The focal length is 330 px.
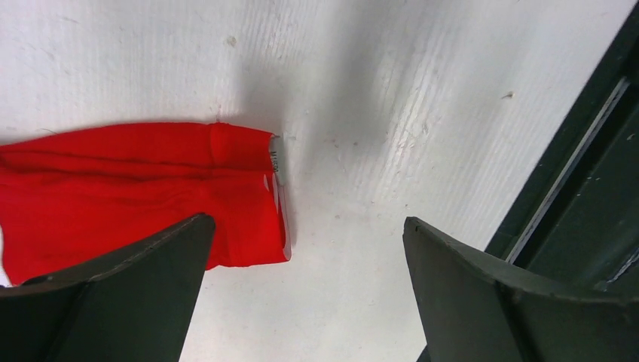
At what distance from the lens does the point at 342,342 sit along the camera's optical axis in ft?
0.88

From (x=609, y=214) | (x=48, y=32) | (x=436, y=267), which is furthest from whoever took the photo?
(x=609, y=214)

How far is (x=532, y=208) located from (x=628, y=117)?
0.238ft

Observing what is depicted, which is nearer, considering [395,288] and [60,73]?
[60,73]

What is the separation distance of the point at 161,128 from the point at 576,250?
0.936 ft

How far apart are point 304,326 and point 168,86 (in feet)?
0.66

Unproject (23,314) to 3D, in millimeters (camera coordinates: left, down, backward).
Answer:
(50, 22, -55)

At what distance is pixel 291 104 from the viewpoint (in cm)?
18.7

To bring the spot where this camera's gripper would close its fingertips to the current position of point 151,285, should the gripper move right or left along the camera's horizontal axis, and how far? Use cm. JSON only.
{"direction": "left", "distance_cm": 4.4}

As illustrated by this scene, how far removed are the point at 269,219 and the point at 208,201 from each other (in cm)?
3.8

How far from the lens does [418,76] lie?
179 mm

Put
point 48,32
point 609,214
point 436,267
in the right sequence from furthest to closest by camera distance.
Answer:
point 609,214 > point 48,32 > point 436,267

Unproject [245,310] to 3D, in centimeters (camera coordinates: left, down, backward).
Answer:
(5.7, 9.8, -25.5)

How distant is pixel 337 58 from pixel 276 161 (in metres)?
0.07

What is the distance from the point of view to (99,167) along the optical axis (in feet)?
0.62

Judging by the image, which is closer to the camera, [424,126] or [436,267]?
[436,267]

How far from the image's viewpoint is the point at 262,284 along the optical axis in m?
0.24

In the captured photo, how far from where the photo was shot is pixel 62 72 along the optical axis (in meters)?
0.18

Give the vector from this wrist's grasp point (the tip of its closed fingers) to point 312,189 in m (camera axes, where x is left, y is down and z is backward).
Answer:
(-0.002, -0.014, -0.060)

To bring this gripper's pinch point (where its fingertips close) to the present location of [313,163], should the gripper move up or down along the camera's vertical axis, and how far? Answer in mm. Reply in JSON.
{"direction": "up", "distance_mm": 30}

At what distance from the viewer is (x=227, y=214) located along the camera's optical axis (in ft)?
0.65

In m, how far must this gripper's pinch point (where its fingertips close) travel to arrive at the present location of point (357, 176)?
0.07

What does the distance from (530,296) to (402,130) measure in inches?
5.62

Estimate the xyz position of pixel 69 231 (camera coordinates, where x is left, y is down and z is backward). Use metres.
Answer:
(0.160, 0.030, -0.208)

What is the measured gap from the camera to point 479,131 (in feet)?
0.63

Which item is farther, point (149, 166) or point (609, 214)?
point (609, 214)

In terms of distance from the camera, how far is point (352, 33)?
17.0cm
